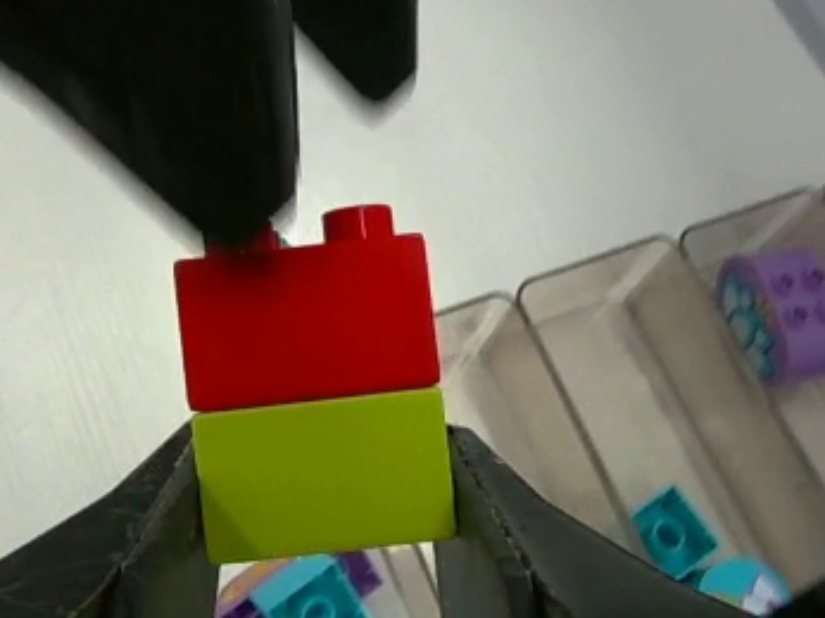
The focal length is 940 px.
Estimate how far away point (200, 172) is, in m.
0.107
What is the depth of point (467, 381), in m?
0.424
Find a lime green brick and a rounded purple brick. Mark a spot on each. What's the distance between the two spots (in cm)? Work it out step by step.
Lime green brick: pixel (322, 476), depth ~ 11.6 cm
Rounded purple brick: pixel (776, 298), depth ~ 41.0 cm
Difference in the image plane ~ 20.0 cm
Depth difference = 41.0 - 11.6 = 29.4 cm
Straight-line distance = sqrt(difference in the image plane**2 + depth difference**2) = sqrt(20.0**2 + 29.4**2) = 35.6 cm
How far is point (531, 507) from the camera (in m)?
0.104
